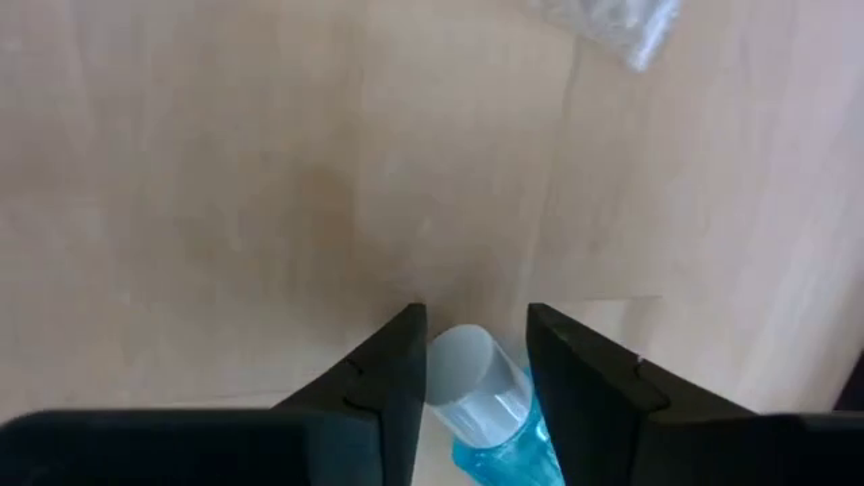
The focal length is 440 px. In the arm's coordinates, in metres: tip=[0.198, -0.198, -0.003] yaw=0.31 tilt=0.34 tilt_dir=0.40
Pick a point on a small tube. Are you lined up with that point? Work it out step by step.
Small tube: at (481, 404)
Where the gripper would land: (475, 319)
Offset right in the picture ≈ -0.005 m
Offset up in the picture ≈ -0.013 m
Picture right, in the arm's axes = (cos(yaw), sin(yaw)) = (cos(0.31), sin(0.31)) = (0.952, 0.305)
Picture up, in the arm's axes = (-sin(yaw), cos(yaw)) = (-0.305, 0.952)
Move = offset right · picture right + offset up · picture up = -0.005 · (0.952, 0.305) + (-0.013) · (-0.305, 0.952) = (-0.001, -0.014) m
Goal = tip + move = (0.198, -0.198) + (-0.001, -0.014) = (0.197, -0.212) m
Distance to move = √((-0.001)² + (-0.014)²) = 0.014 m
Lined up (within 0.02 m)? 0.014 < 0.02, so yes
